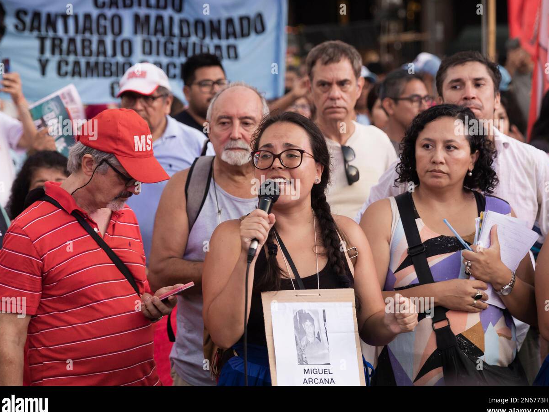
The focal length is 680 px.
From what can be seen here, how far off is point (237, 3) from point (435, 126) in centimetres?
399

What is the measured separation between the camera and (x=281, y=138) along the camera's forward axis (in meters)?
2.62

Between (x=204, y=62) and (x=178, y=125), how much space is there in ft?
2.89

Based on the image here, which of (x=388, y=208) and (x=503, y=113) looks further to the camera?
(x=503, y=113)

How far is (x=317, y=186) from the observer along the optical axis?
2791 mm

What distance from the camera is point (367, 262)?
269 cm

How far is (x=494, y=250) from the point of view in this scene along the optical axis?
2.86 metres

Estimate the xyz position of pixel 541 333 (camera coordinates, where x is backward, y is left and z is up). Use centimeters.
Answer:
(-280, -110, -53)

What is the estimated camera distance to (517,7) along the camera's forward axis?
692 cm

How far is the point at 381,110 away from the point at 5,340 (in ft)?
15.3

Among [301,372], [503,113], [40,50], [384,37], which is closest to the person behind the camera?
[301,372]

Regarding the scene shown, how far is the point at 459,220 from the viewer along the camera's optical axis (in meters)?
3.06

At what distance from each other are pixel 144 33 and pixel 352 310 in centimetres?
457

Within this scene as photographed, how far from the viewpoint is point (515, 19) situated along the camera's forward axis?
22.8 ft

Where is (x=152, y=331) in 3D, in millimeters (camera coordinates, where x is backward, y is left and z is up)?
(-2940, 526, -541)

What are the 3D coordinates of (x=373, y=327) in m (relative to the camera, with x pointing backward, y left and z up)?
(-2.56, -0.37, -0.46)

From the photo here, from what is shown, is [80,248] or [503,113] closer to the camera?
[80,248]

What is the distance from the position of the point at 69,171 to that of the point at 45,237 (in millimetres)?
386

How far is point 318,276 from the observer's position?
254 cm

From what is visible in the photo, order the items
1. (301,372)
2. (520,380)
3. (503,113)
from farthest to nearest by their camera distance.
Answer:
1. (503,113)
2. (520,380)
3. (301,372)

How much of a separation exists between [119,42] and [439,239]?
13.7 feet

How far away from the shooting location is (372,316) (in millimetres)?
2584
